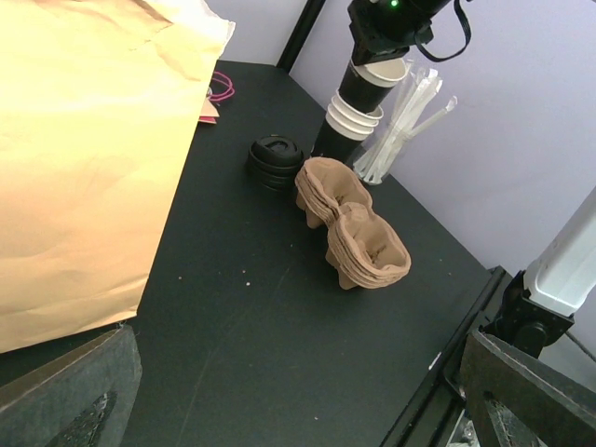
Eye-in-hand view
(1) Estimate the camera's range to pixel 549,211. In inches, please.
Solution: 27.7 in
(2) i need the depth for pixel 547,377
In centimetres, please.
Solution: 6.7 cm
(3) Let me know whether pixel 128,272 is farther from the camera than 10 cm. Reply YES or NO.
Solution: YES
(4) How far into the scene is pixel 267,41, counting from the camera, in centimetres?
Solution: 88.9 cm
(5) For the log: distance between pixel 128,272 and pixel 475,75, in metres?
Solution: 0.732 m
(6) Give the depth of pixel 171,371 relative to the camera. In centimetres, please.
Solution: 33.0 cm
